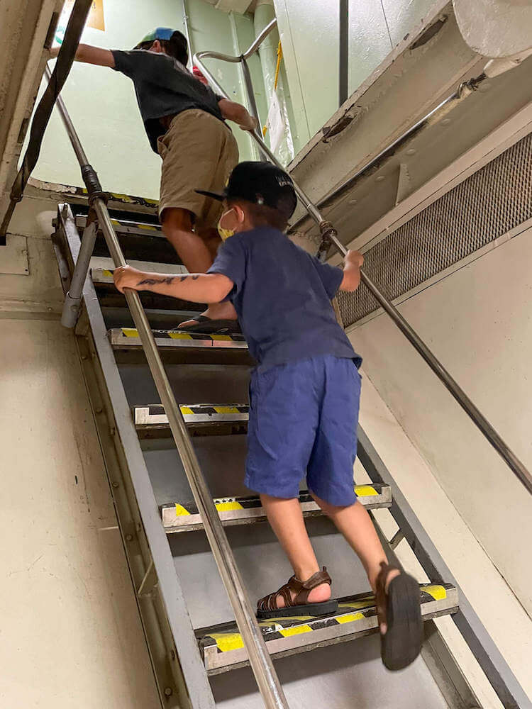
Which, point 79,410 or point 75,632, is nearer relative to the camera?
point 75,632

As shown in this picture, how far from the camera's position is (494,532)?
1.86 m

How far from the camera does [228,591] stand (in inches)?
34.2

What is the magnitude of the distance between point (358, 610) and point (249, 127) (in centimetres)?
188

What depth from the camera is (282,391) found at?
1.25 meters

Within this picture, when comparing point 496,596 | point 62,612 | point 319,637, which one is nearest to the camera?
point 319,637

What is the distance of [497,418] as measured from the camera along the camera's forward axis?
6.11ft

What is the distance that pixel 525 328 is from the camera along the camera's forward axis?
1.81 metres

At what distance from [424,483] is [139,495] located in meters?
1.22

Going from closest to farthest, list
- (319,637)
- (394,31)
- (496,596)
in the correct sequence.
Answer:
(319,637) < (496,596) < (394,31)

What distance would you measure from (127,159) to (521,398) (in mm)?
2585

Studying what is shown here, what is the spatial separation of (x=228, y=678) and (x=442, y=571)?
0.60 m

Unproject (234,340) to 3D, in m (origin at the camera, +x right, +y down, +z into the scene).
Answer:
(-0.11, -0.05, 1.87)

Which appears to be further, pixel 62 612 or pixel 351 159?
pixel 351 159

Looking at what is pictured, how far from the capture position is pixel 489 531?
1871 millimetres

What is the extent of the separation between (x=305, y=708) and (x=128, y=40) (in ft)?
12.5

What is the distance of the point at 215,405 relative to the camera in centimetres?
162

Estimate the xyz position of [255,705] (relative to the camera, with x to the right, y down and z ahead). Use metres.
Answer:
(-0.02, 0.78, 1.21)

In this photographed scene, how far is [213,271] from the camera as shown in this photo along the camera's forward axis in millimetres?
1350

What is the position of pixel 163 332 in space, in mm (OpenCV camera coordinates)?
(-319, -67, 1698)

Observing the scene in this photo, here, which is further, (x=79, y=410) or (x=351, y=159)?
(x=351, y=159)

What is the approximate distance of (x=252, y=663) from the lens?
0.79m

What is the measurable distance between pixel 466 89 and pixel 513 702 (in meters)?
1.64
